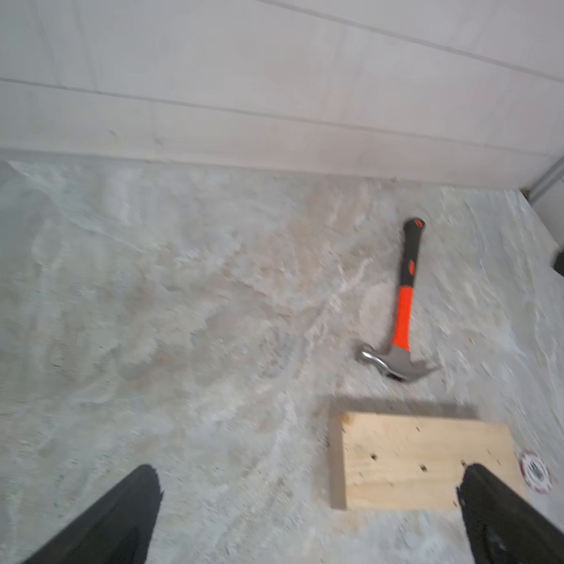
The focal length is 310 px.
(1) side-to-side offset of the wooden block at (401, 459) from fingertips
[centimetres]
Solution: right by 8.4 cm
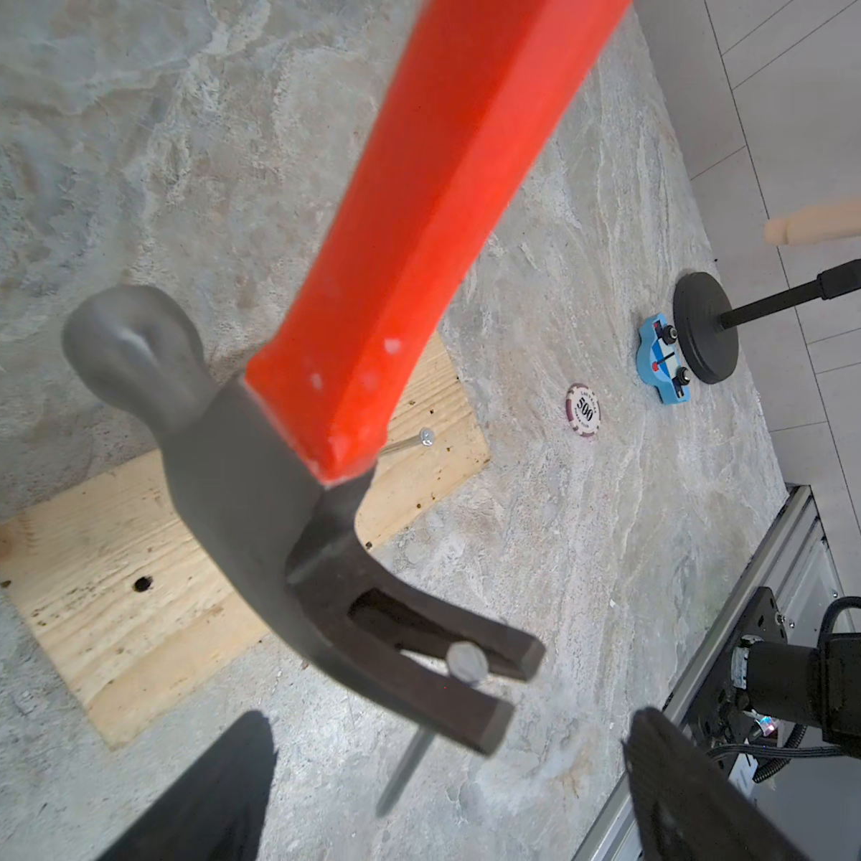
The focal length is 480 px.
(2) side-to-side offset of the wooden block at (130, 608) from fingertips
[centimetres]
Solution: left by 10.8 cm
